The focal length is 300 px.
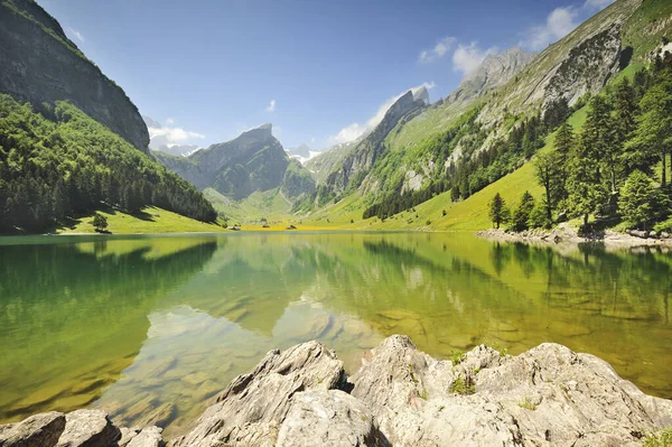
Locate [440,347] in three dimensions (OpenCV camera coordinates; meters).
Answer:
(6.59, 7.83, 18.81)

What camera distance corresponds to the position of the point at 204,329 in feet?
74.5

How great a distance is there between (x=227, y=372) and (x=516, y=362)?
559 inches

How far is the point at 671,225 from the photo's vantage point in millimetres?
58656

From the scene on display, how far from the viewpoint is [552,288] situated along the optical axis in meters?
32.1

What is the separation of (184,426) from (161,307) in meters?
19.6

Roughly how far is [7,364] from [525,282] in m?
44.8

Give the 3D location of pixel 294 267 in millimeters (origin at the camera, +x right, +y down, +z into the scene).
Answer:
(-7601, 7905, 54062)

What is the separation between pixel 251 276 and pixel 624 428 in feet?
140

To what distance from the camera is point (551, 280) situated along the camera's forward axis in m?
35.7

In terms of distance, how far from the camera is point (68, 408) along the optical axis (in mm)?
13078

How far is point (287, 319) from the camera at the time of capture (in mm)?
25266

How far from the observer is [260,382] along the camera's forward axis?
459 inches

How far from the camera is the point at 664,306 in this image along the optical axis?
24.3m

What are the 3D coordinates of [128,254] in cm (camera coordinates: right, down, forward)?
(-4586, 692, 6594)

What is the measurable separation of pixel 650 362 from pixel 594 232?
7711 centimetres

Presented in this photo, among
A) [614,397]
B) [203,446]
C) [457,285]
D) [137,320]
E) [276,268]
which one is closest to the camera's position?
[203,446]

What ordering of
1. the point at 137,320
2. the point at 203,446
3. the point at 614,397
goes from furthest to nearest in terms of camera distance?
the point at 137,320 > the point at 614,397 > the point at 203,446

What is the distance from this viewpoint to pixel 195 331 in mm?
22500

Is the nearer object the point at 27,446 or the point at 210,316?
the point at 27,446

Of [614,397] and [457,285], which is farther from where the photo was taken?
[457,285]

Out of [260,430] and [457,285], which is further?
[457,285]

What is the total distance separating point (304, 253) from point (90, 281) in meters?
43.4
